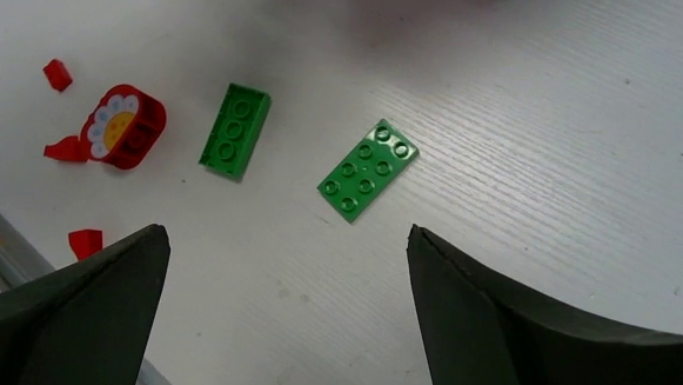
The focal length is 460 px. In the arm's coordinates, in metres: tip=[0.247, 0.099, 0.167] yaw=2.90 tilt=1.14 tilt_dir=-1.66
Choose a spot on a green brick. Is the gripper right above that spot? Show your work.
Green brick: at (234, 130)
Going straight down, the gripper lands at: (369, 264)
Gap right in the picture ≈ -0.095 m
Gap up in the picture ≈ 0.096 m
Picture right, in the arm's axes = (cos(yaw), sin(yaw)) = (cos(2.90), sin(2.90)) = (-0.971, 0.239)
Picture up, in the arm's axes = (-sin(yaw), cos(yaw)) = (-0.239, -0.971)
Move = gap right × picture right + gap up × picture up = -0.095 × (-0.971, 0.239) + 0.096 × (-0.239, -0.971) = (0.069, -0.116) m
Goal = tip + move = (0.247, 0.099) + (0.069, -0.116) = (0.316, -0.017) m
Distance to move = √(0.069² + (-0.116)²) = 0.135 m
Lined up (within 0.02 m)? 0.135 ≥ 0.02, so no
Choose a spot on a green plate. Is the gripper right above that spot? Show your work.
Green plate: at (366, 171)
Going straight down, the gripper lands at: (369, 264)
Gap right in the picture ≈ 0.001 m
Gap up in the picture ≈ 0.059 m
Picture right, in the arm's axes = (cos(yaw), sin(yaw)) = (cos(2.90), sin(2.90)) = (-0.971, 0.239)
Picture up, in the arm's axes = (-sin(yaw), cos(yaw)) = (-0.239, -0.971)
Move = gap right × picture right + gap up × picture up = 0.001 × (-0.971, 0.239) + 0.059 × (-0.239, -0.971) = (-0.015, -0.057) m
Goal = tip + move = (0.247, 0.099) + (-0.015, -0.057) = (0.232, 0.042) m
Distance to move = √((-0.015)² + (-0.057)²) = 0.059 m
Lined up (within 0.02 m)? 0.059 ≥ 0.02, so no
